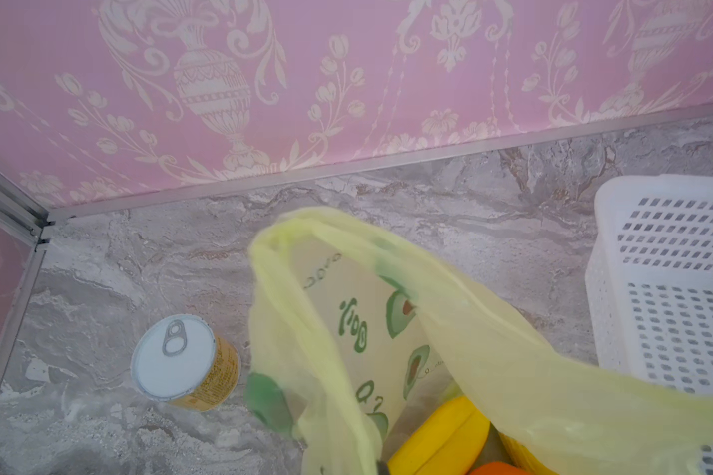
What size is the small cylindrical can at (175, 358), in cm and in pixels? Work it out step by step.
Real size ≈ 9.2 cm
Edge pixels: (145, 333), (223, 399)
Size in pixels = √((223 - 145)² + (399 - 333)²) = 102 px
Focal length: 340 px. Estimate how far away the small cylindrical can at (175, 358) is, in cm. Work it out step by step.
Distance from the camera = focal length · real size / size in pixels = 340 · 9.2 / 102 = 30.7 cm
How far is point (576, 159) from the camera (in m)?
0.47
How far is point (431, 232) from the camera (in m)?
0.42
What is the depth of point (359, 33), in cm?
36.5
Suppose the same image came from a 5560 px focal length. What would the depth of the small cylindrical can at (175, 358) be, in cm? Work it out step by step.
Distance from the camera = focal length · real size / size in pixels = 5560 · 9.2 / 102 = 501.5 cm
